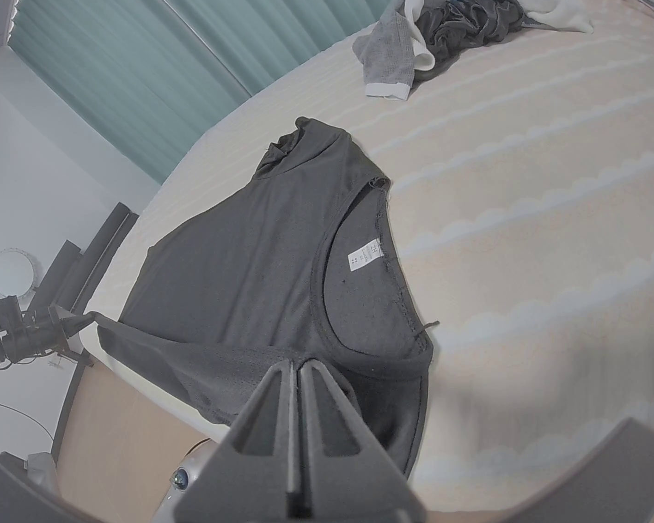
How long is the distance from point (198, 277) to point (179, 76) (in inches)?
75.75

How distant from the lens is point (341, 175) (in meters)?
0.265

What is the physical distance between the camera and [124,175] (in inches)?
73.29

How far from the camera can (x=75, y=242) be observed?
4.964 feet

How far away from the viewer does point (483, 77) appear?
24.7cm

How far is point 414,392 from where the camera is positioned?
0.442 feet

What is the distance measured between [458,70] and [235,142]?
2.167 ft

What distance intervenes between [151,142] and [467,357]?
269.1cm

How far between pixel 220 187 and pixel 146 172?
2.480 m

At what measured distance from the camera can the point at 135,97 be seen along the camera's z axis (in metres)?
1.341

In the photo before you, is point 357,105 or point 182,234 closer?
point 357,105

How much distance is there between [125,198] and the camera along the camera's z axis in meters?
1.902

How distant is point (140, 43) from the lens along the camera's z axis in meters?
0.978

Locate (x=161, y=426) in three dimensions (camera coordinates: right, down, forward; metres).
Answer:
(-0.675, 0.735, 0.772)

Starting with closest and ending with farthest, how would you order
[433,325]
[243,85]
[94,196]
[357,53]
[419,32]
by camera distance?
[433,325], [419,32], [357,53], [243,85], [94,196]

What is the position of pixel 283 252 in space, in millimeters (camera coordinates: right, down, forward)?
(-49, -10, 266)

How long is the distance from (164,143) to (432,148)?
249.0 cm

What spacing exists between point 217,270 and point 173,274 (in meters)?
0.148

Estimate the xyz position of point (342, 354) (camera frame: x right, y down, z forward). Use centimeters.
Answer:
(1.2, 6.6, 16.8)

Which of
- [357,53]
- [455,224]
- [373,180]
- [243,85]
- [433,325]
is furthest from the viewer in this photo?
[243,85]

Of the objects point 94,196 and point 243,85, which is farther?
point 94,196

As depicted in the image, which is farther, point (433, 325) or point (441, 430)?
point (433, 325)

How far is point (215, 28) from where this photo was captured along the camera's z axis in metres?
1.017
